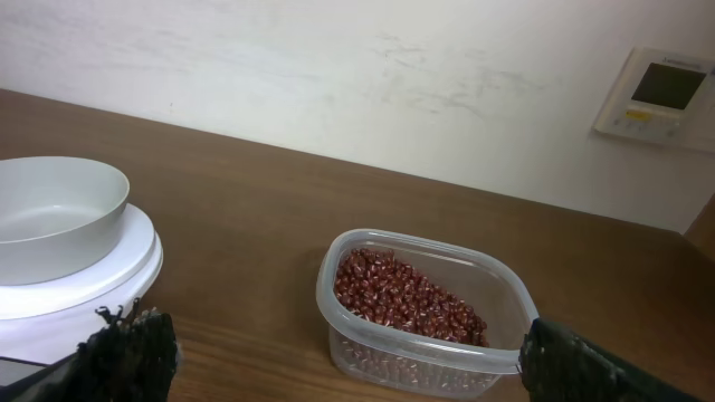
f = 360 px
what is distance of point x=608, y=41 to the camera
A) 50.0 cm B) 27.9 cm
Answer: A)
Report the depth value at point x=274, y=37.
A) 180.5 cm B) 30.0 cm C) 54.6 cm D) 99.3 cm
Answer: C)
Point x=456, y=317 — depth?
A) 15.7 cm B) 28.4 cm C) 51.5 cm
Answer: B)
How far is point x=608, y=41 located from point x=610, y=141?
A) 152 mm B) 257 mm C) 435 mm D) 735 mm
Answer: A)
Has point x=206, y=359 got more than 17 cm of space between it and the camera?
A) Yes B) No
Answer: A)
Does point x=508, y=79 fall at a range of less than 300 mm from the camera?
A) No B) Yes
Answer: A)
